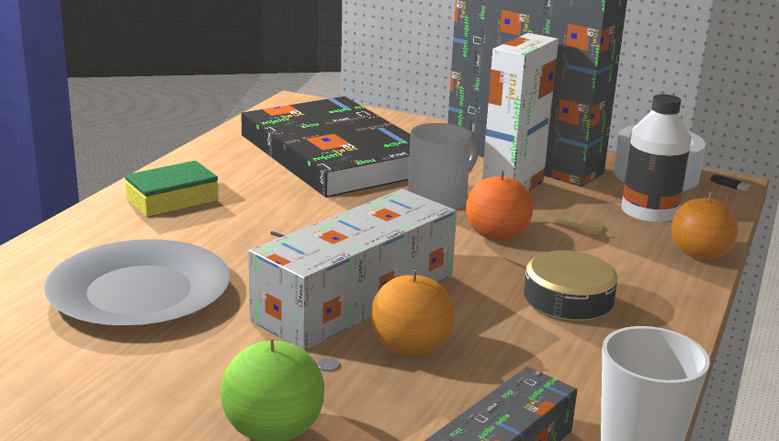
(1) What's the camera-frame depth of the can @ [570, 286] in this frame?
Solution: 96.1 centimetres.
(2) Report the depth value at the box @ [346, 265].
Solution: 91.6 centimetres.
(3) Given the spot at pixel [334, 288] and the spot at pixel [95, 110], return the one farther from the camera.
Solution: The spot at pixel [95, 110].
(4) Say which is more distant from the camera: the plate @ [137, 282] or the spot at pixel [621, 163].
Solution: The spot at pixel [621, 163].
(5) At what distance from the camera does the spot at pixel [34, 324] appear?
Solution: 93.3 centimetres.
